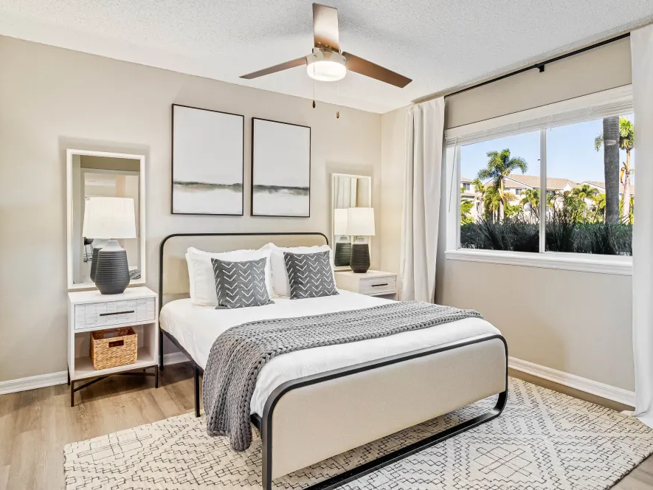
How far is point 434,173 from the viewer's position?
425cm

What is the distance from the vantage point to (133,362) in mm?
3277

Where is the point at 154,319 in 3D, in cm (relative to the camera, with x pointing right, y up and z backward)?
(-128, -56, -334)

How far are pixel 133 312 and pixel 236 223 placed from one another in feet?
4.14

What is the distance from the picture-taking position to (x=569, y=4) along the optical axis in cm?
247

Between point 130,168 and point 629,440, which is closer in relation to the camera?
point 629,440

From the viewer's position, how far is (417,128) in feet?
14.5

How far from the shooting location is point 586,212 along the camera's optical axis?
3.30 m

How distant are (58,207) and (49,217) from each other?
9cm

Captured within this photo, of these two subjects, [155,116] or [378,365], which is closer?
[378,365]

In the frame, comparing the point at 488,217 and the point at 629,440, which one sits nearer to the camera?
the point at 629,440

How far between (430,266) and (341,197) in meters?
1.24

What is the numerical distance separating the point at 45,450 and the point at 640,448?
3247 mm

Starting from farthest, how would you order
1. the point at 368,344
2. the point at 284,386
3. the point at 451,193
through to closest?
the point at 451,193
the point at 368,344
the point at 284,386

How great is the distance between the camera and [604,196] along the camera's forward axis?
317 cm

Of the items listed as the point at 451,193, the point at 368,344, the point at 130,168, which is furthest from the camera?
the point at 451,193

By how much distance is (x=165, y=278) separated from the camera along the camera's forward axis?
3.82 metres

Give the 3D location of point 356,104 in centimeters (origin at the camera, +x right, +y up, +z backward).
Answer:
(33, 153, -471)

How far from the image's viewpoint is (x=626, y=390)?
9.49 feet

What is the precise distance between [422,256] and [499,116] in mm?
1496

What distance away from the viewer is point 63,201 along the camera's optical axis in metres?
3.43

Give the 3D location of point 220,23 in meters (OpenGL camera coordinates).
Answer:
(-0.68, 1.44, -2.89)

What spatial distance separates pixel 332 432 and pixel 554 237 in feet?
8.53
